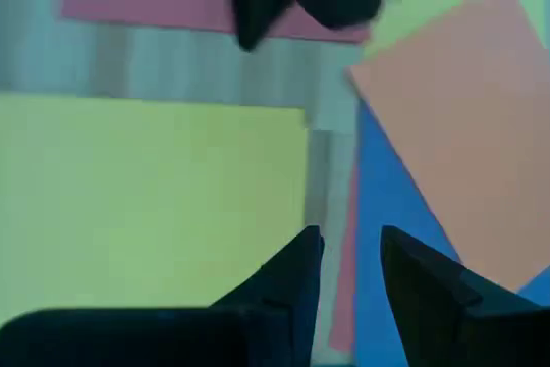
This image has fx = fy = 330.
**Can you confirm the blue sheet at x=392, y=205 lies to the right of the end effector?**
yep

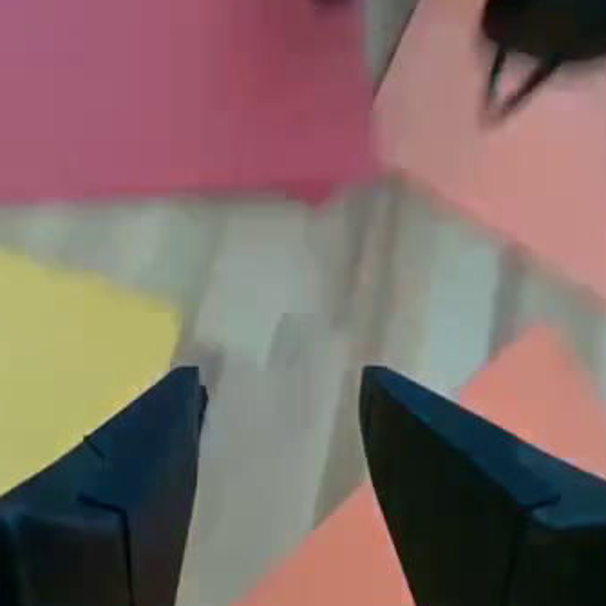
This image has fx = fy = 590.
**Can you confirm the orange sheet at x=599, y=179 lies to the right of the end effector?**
yep

